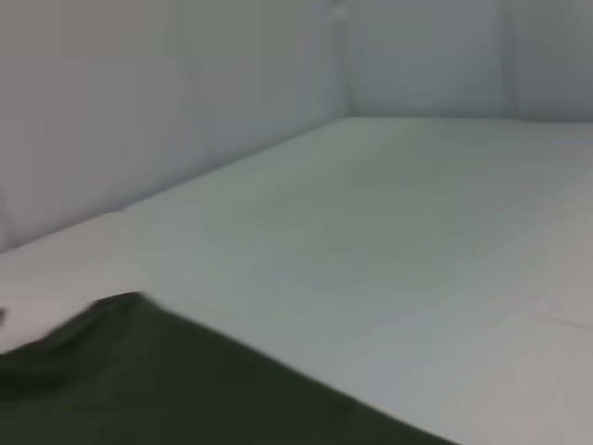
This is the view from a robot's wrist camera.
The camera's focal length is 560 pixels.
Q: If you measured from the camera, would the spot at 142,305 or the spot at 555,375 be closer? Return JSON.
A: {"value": "spot at 555,375"}
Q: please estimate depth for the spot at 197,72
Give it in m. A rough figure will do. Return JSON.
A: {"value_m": 1.00}
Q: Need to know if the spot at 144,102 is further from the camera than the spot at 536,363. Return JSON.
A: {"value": true}
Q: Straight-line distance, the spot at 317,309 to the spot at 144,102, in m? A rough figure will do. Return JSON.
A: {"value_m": 0.58}
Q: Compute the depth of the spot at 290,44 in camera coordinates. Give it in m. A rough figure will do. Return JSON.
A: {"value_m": 1.13}
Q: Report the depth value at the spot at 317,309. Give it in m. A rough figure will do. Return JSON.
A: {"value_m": 0.51}
